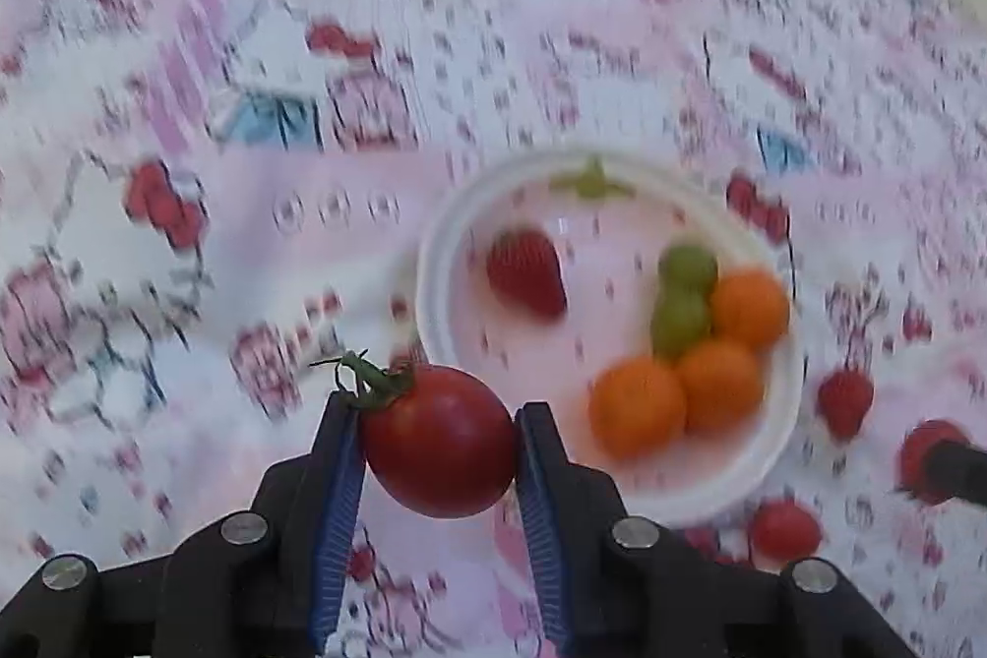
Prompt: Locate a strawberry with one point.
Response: (524, 272)

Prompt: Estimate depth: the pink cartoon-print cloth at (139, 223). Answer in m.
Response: 0.244

